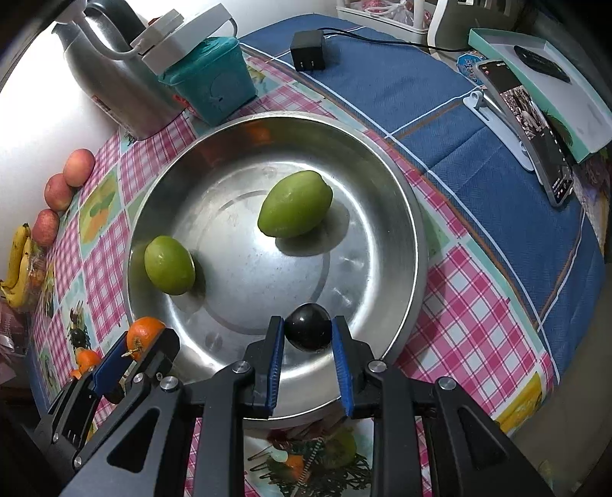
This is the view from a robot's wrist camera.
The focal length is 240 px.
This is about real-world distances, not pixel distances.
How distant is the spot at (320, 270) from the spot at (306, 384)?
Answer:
about 0.079 metres
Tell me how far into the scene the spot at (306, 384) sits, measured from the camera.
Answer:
about 0.140 metres
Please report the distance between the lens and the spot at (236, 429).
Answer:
about 0.050 metres
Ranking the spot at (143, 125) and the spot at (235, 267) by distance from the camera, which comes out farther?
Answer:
the spot at (143, 125)
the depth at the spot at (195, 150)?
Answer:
about 0.176 metres
